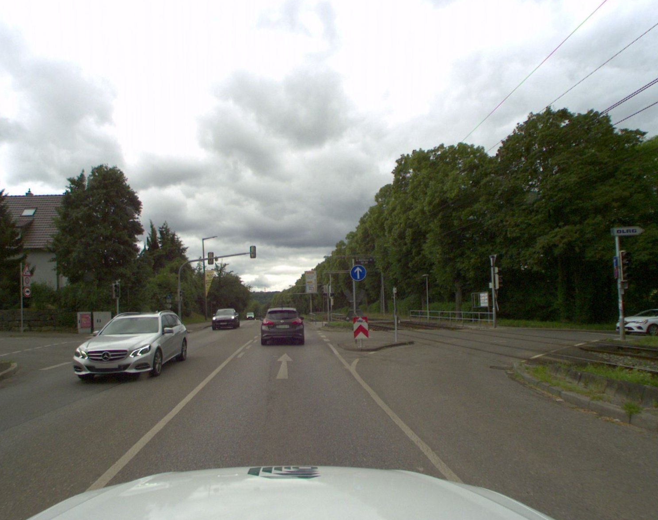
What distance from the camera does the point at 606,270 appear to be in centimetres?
2937

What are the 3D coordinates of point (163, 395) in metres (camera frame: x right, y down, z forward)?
(-2.96, 2.37, 7.10)

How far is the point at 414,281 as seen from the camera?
43.2m

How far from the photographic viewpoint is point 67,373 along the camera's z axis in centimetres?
1007

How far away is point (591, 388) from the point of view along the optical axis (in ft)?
23.2

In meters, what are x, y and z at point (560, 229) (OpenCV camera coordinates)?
(13.29, -1.58, 27.36)

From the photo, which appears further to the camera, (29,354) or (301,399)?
(29,354)

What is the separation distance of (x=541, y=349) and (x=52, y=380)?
47.3ft

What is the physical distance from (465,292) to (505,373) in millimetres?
30340

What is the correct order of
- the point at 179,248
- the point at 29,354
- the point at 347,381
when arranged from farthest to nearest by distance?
the point at 179,248 → the point at 29,354 → the point at 347,381

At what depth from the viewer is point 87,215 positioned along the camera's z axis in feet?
93.6

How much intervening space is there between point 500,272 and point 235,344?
22.8m

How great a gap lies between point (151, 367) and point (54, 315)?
71.9 ft

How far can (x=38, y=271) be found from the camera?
114ft

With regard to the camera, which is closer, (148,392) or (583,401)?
(583,401)

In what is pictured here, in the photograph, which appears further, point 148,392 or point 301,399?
point 148,392

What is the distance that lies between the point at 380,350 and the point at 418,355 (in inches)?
65.9

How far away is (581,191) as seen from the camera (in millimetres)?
28723

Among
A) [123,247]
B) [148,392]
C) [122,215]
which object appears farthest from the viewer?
[123,247]

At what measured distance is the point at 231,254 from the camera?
32.7 metres

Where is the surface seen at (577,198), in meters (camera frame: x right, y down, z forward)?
(14.62, -3.48, 28.28)

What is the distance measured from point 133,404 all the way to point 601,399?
23.3 feet

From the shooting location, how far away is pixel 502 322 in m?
30.2
